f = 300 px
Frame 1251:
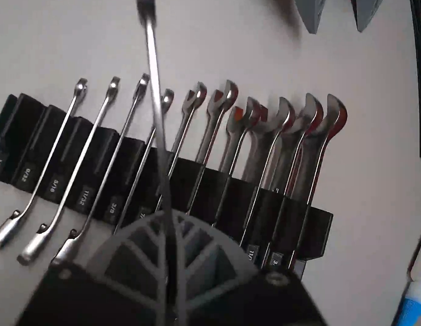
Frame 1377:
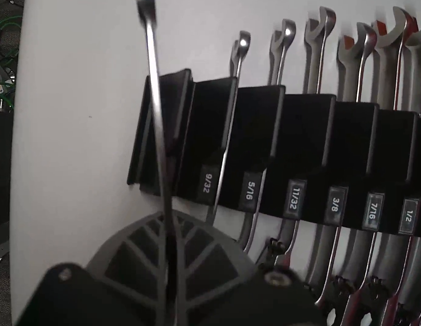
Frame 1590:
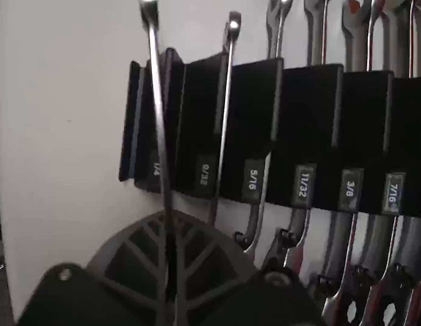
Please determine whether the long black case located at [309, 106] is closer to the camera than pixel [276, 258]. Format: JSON {"answer": true}
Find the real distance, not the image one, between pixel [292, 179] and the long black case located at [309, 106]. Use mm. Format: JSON {"answer_mm": 27}
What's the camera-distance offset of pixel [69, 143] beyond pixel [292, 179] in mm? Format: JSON {"answer_mm": 22}
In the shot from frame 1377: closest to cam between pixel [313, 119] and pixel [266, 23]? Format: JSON {"answer": "pixel [313, 119]"}
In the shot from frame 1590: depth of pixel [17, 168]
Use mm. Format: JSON {"answer_mm": 134}
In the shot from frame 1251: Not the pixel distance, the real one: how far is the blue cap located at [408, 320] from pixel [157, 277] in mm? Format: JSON {"answer_mm": 263}
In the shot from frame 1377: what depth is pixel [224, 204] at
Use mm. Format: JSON {"answer_mm": 129}
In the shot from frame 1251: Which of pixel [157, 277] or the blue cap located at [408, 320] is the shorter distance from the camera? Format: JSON {"answer": "pixel [157, 277]"}
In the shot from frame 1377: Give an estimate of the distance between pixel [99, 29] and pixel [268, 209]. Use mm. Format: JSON {"answer_mm": 122}
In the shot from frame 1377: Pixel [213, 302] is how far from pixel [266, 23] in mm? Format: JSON {"answer_mm": 134}
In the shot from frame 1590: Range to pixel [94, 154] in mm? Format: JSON {"answer_mm": 135}
